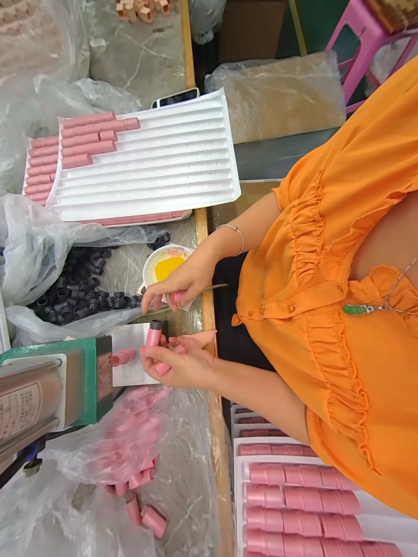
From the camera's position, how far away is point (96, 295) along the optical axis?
431 millimetres

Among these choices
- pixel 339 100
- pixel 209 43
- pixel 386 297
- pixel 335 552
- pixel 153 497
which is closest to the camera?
pixel 386 297

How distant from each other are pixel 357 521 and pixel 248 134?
109.4cm

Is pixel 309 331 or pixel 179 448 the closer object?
pixel 309 331

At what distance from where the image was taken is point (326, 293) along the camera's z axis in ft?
0.682

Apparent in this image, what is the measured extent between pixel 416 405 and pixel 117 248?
55.4 cm

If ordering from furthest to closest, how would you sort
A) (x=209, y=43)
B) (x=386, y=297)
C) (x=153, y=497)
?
1. (x=209, y=43)
2. (x=153, y=497)
3. (x=386, y=297)

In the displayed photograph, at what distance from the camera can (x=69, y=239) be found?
34.1 cm

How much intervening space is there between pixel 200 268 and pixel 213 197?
22.2 centimetres

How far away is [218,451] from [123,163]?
66.4 cm

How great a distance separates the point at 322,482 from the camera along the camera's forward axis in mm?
305

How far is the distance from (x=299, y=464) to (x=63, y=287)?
1.895ft

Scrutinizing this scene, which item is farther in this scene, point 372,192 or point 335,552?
point 335,552

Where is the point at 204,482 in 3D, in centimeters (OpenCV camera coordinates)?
(-0.8, 40.4, 36.7)

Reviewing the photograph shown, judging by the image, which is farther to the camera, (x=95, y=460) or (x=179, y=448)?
(x=179, y=448)

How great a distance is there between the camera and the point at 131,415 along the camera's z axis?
14.19 inches

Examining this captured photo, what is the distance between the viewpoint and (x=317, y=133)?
0.791 metres

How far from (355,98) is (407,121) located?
6.274 ft

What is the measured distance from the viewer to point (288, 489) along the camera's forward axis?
0.308m

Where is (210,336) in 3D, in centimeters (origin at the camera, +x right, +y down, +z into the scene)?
(0.2, 12.1, 39.1)

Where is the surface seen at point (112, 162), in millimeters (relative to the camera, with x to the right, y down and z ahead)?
(-243, -291, 466)

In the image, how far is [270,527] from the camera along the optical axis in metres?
0.295

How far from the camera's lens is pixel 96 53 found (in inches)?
25.20
